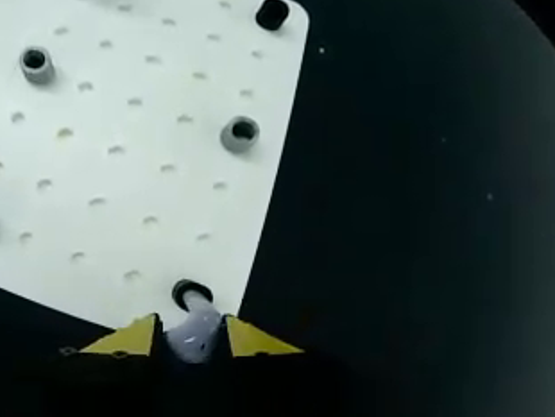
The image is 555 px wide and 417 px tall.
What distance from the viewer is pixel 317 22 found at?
0.581ft

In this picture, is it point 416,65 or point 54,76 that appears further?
point 416,65

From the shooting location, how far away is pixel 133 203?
0.124 metres

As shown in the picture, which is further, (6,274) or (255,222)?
(255,222)

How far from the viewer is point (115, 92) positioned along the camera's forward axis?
4.91 inches

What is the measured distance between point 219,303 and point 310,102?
0.315 ft

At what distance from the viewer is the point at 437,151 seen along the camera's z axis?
198mm

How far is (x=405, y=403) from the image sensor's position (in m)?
0.173

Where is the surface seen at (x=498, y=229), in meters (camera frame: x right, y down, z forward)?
(0.146, 0.017, 0.217)

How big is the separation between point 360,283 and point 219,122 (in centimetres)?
9.4

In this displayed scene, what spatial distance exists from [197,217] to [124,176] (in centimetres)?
3.0

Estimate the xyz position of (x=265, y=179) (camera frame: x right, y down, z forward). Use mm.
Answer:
(-4, -11, 145)

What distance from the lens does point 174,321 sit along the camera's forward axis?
12.5cm

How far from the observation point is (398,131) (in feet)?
0.615

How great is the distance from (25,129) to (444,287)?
0.688 ft

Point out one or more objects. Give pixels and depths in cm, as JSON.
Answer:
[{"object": "earbud", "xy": [190, 330], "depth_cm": 8.7}]

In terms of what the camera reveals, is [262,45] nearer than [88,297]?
No

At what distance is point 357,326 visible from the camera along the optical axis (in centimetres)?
16.4
